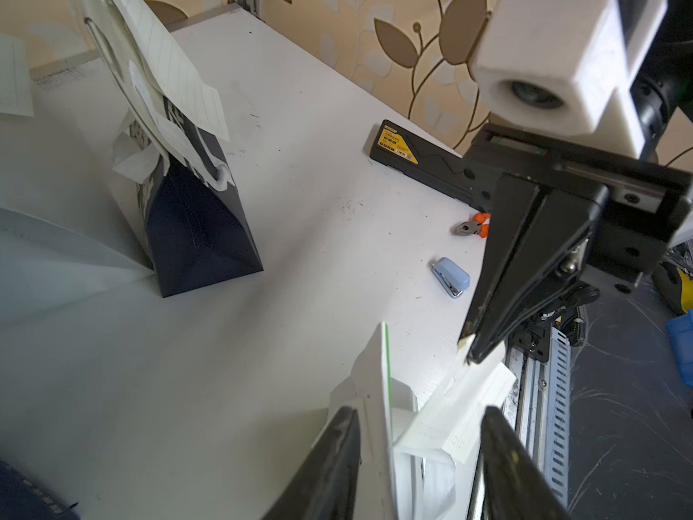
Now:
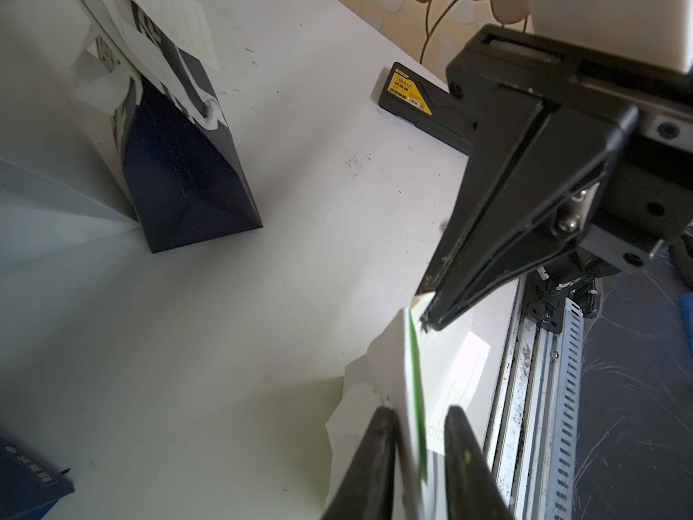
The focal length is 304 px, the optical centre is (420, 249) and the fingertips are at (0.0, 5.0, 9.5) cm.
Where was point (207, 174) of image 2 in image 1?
[216, 227]
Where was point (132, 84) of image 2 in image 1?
[160, 159]
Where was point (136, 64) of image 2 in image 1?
[165, 145]
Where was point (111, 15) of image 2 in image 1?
[149, 110]
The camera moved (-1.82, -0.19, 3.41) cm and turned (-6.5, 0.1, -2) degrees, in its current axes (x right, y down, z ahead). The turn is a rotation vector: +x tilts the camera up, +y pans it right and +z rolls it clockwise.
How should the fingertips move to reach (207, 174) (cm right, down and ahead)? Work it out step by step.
Match in image 1: (216, 227)
Lens distortion: small, but non-square pixels can throw off triangulation
Estimated depth ~ 25.5 cm
Right of the camera ~ -17.9 cm
Down from the camera ~ -5.9 cm
Offset = (right, down, depth) - fingertips = (-17.9, -5.9, 25.5) - (0.0, 5.0, 9.5) = (-17.9, -10.9, 16.0) cm
Between the fingers? no
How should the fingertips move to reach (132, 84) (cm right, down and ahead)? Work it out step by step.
Match in image 1: (160, 159)
Lens distortion: small, but non-square pixels can throw off triangulation
Estimated depth ~ 17.7 cm
Right of the camera ~ -16.8 cm
Down from the camera ~ -9.0 cm
Offset = (right, down, depth) - fingertips = (-16.8, -9.0, 17.7) - (0.0, 5.0, 9.5) = (-16.8, -14.0, 8.2) cm
Between the fingers? no
